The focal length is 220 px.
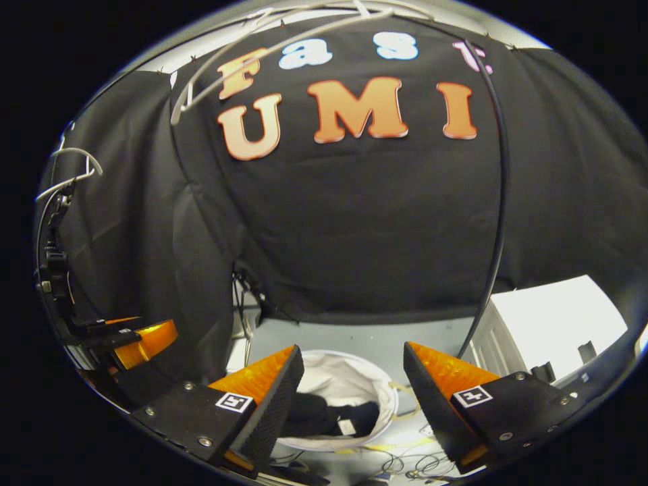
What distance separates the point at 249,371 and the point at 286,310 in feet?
3.599

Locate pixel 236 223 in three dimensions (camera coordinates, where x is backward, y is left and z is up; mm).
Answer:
(-1125, 486, 126)

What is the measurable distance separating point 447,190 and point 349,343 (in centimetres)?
94.4

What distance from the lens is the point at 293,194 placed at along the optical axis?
3.104 ft

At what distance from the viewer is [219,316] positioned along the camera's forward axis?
106.4 cm

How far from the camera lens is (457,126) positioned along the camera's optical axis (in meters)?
0.677

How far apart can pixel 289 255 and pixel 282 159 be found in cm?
52.3

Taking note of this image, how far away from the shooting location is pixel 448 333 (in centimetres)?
88.9

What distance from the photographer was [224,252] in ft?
3.616

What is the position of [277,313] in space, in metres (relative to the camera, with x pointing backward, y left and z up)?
(-1.162, 0.277, -0.455)

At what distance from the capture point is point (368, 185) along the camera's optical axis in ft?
2.857

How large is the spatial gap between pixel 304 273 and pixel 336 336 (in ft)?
1.339

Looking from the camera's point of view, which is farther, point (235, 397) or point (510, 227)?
point (510, 227)

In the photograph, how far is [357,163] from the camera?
2.771 feet

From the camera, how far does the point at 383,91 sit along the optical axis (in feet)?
2.241

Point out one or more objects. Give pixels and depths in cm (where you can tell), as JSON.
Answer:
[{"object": "bare white hanger", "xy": [264, 50]}, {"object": "thin dark pole", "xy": [501, 220], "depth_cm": 33.5}, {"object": "dark clothing", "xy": [324, 414]}, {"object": "white cabinet", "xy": [554, 325]}]

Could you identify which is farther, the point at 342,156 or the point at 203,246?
the point at 203,246
